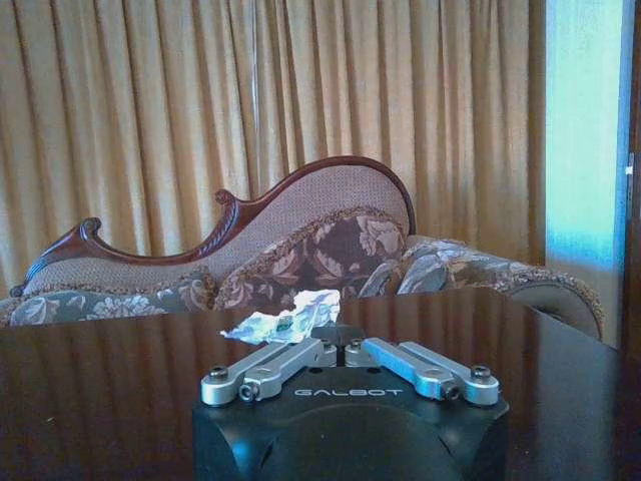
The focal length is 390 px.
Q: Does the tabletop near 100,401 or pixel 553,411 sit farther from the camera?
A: the tabletop near 100,401
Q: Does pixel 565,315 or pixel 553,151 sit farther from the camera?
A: pixel 553,151
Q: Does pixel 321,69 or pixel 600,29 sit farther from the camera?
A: pixel 321,69
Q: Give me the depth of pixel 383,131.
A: 2.2 metres
